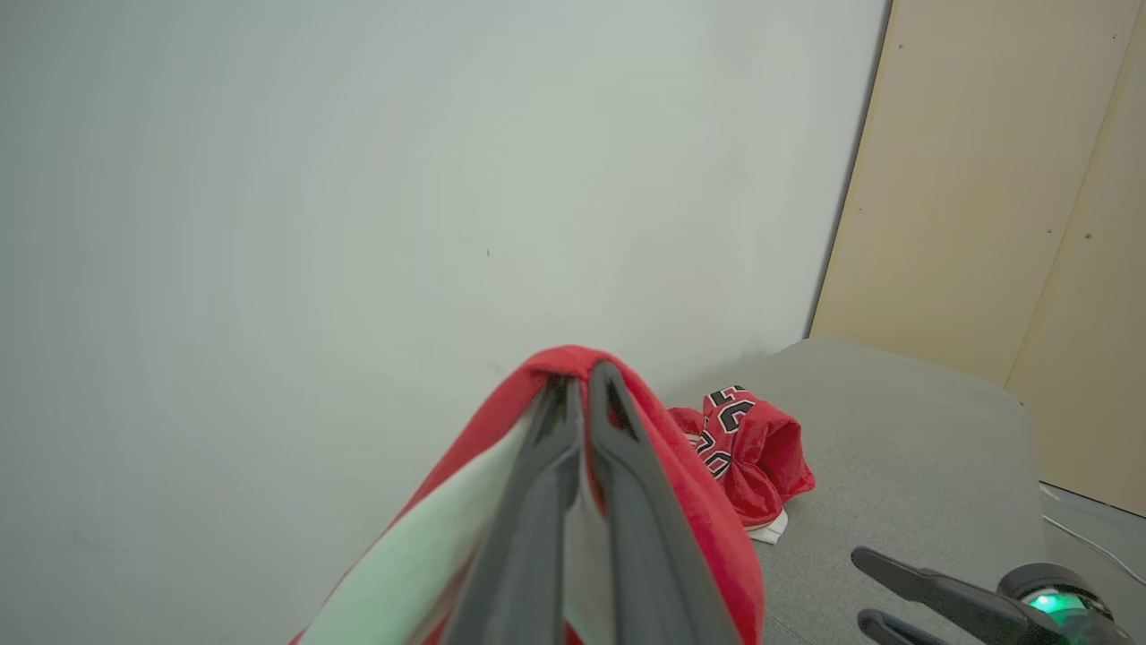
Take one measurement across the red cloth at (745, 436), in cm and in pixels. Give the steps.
Actual span ≈ 13.9 cm
Endpoints: (716, 392), (787, 500)
Span in the image = √((787 - 716)² + (500 - 392)²) = 129 px
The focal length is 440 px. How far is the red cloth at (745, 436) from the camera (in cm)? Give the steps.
Distance = focal length · actual span / span in the image = 440 · 13.9 / 129 = 47.4 cm
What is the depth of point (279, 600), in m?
0.488
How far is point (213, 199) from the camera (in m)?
0.357
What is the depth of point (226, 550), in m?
0.433
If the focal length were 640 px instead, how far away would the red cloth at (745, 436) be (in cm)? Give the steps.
Distance = focal length · actual span / span in the image = 640 · 13.9 / 129 = 69.0 cm
